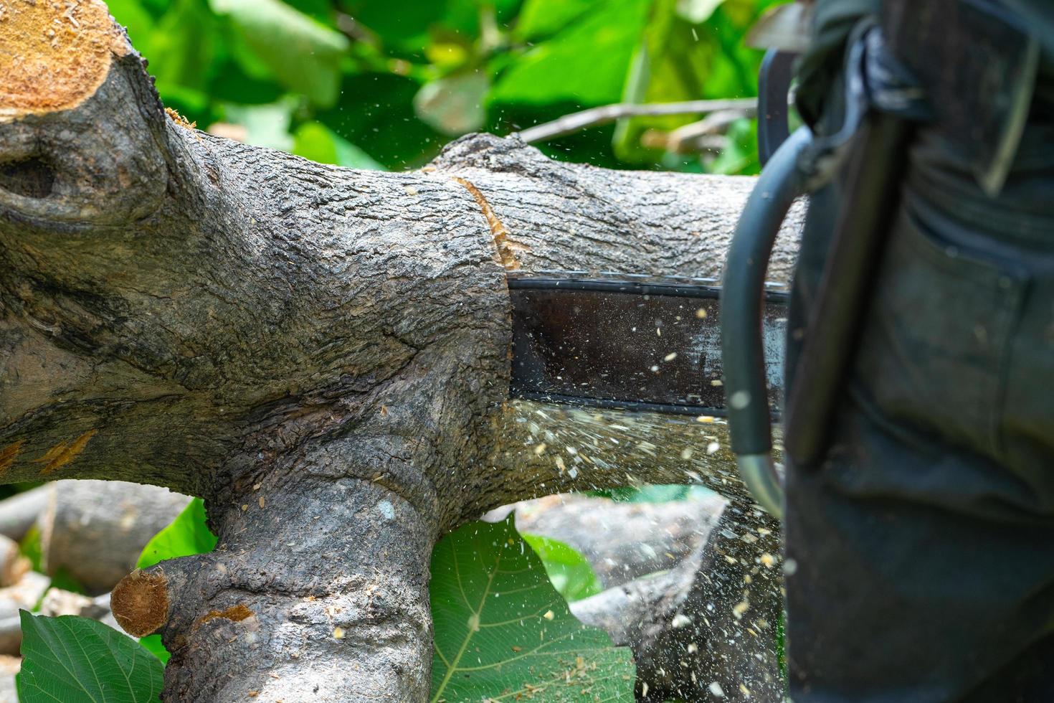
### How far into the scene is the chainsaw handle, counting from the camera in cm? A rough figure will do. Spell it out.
Ninety centimetres.

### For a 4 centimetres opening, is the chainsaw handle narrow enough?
Yes.

